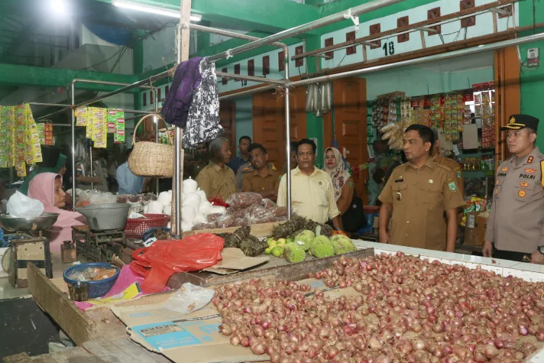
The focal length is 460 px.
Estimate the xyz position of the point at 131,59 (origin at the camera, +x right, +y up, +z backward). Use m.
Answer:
(-3.81, 3.28, -12.44)

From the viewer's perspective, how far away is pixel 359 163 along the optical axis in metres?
7.87

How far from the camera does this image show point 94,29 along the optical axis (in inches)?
444

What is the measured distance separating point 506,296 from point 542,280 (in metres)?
0.51

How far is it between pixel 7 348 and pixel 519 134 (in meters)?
4.36

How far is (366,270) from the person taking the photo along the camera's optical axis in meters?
2.96

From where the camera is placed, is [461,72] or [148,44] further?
[148,44]

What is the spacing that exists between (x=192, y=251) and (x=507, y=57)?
447 centimetres

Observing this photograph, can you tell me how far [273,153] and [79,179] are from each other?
11.9 ft

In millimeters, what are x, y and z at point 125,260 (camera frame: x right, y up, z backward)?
(-1094, -588, -3439)

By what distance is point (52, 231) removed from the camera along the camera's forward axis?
4485 mm

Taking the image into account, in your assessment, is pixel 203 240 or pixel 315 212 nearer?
pixel 203 240

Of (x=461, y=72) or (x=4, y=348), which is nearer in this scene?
(x=4, y=348)

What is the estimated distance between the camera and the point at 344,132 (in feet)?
25.2

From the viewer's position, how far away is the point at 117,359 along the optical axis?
1854mm

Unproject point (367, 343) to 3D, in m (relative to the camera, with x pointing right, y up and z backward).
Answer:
(0.39, -0.66, -1.87)

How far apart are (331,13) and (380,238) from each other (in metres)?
4.28

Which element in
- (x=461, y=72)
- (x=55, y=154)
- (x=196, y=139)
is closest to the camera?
(x=196, y=139)

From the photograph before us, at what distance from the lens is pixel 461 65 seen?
25.9 feet

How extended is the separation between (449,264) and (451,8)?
3963 mm

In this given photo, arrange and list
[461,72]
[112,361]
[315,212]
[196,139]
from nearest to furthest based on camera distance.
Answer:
[112,361] → [196,139] → [315,212] → [461,72]

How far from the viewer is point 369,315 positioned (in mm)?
2304

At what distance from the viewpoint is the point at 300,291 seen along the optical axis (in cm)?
264
